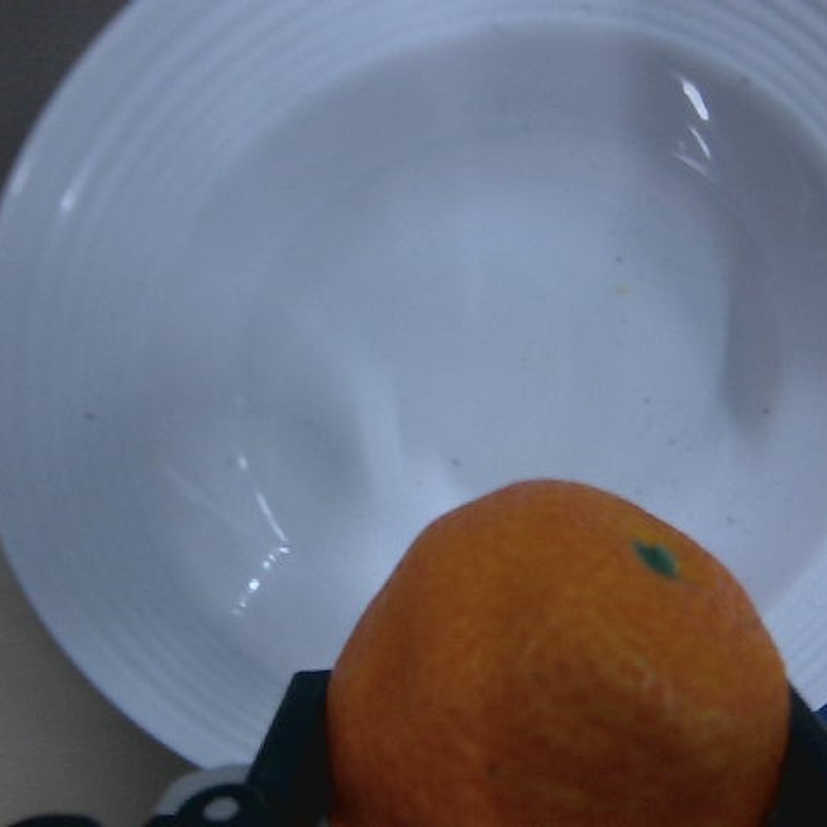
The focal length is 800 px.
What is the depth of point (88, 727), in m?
0.22
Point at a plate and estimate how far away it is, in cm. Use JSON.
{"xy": [338, 267], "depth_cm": 18.3}
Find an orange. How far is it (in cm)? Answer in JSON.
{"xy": [557, 664], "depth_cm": 12.1}
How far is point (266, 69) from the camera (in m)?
0.14
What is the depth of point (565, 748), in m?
0.12
